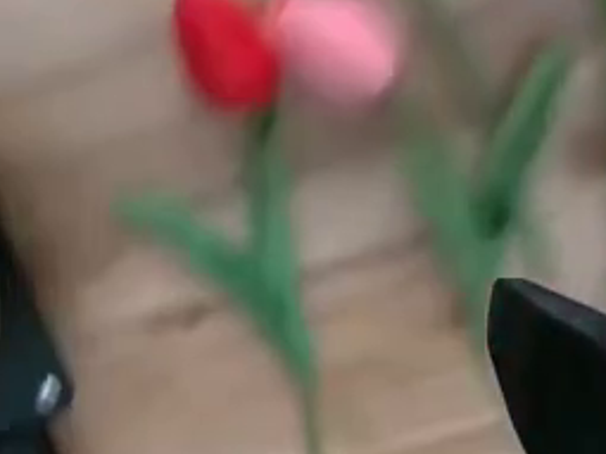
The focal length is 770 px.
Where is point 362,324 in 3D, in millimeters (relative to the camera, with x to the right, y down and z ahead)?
(21, 37, 305)

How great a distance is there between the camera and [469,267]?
300 mm

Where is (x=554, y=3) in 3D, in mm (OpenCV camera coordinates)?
(83, -75, 269)

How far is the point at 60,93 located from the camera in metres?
0.265

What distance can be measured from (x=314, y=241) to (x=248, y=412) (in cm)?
7.8

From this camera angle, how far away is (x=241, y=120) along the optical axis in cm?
27.3

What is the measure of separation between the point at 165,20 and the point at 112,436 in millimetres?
170

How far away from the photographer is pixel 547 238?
29.8cm

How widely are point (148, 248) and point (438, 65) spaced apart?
0.123 meters

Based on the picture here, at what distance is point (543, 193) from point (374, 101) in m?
0.071

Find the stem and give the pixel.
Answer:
[314, 436]

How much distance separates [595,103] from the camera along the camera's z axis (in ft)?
0.926

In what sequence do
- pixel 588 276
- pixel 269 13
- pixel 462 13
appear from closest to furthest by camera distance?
pixel 269 13
pixel 462 13
pixel 588 276

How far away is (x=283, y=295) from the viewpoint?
0.980 feet

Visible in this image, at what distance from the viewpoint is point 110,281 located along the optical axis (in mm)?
291

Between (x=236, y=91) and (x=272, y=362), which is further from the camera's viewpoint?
(x=272, y=362)

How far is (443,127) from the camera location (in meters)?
0.281

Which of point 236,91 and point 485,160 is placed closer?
point 236,91
